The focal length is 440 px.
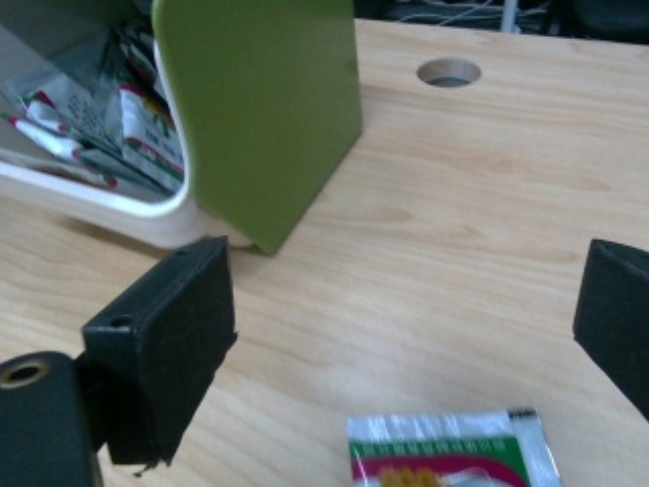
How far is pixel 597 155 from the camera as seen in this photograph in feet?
0.819

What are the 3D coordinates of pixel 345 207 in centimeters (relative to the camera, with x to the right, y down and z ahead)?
(1.2, -2.0, 24.6)

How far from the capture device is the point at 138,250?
24.4 cm

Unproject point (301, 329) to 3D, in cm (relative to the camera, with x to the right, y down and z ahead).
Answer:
(-1.0, 3.8, 19.6)

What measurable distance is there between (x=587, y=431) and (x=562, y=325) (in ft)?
0.145

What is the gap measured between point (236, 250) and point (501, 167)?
0.160 meters

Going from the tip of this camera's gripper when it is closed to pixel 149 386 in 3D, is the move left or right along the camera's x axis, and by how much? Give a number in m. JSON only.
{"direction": "left", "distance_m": 0.043}

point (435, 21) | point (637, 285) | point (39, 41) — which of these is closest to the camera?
point (637, 285)

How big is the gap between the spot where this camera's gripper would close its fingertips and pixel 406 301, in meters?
0.091

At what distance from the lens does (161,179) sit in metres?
0.189

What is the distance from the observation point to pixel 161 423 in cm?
6.8

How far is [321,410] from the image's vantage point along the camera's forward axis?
0.170 metres

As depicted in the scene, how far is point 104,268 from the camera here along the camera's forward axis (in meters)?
0.238

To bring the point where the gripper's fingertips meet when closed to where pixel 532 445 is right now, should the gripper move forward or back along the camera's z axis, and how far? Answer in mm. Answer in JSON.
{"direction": "forward", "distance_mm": 35}

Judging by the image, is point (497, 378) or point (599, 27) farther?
point (599, 27)

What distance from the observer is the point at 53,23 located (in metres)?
0.233

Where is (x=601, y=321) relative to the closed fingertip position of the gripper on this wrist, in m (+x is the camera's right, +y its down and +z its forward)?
(0.037, 0.009, -0.028)

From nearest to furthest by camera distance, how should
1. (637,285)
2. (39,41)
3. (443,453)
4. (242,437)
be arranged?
(637,285) < (443,453) < (242,437) < (39,41)

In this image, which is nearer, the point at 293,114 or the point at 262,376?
the point at 262,376

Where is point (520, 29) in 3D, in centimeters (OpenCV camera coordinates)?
(78.2, -85.6, 169.2)

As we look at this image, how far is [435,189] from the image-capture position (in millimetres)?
247

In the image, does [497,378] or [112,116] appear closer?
[497,378]

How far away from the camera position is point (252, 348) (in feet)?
0.632

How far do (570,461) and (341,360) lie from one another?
9.0 cm

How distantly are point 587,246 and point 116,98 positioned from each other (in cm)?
23.4

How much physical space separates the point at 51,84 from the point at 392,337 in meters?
0.212

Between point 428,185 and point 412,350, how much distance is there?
107mm
